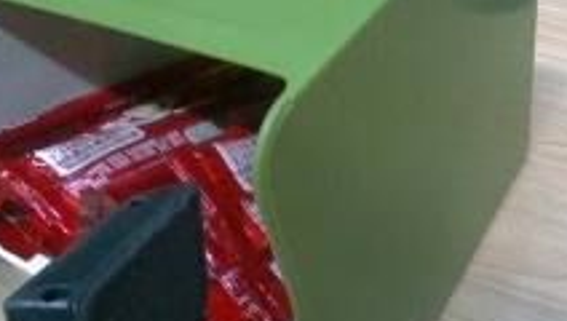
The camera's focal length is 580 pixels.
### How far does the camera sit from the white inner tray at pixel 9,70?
198 mm

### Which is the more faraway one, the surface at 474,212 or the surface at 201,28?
the surface at 474,212

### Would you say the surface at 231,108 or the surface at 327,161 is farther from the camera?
the surface at 231,108

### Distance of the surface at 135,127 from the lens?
189 mm

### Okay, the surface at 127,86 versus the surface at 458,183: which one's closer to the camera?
the surface at 458,183

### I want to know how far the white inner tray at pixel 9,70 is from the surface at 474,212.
158 mm

